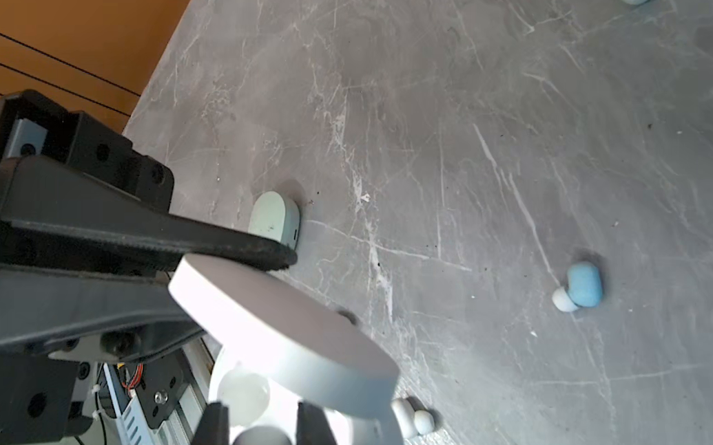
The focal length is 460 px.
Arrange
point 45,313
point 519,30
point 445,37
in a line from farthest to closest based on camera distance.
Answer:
point 445,37
point 519,30
point 45,313

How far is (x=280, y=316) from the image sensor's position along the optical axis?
0.096m

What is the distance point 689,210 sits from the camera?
264 mm

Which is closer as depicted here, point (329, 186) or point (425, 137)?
point (425, 137)

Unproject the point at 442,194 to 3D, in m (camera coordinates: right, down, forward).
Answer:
(0.055, -0.020, 0.332)

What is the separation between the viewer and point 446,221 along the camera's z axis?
328 millimetres

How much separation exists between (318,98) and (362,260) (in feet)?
0.471

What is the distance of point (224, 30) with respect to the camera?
507 millimetres

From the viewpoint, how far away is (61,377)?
142 mm

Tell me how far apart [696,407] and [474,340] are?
9.8cm

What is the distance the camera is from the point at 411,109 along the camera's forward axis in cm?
35.6

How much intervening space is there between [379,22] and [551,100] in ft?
0.504

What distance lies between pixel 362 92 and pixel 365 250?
12.2 cm

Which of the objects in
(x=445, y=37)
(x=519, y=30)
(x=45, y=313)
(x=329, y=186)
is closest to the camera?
(x=45, y=313)

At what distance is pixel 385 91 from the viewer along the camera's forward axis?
1.216 ft

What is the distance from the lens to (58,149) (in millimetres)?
145

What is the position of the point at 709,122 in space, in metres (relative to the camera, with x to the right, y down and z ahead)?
(0.170, -0.049, 0.265)

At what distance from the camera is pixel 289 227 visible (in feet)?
1.243

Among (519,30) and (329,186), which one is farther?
(329,186)

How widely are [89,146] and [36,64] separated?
1.760 ft

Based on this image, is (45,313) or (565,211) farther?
(565,211)

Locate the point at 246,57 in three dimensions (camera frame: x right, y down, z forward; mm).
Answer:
(-120, -169, 475)

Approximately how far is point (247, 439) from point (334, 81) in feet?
1.149
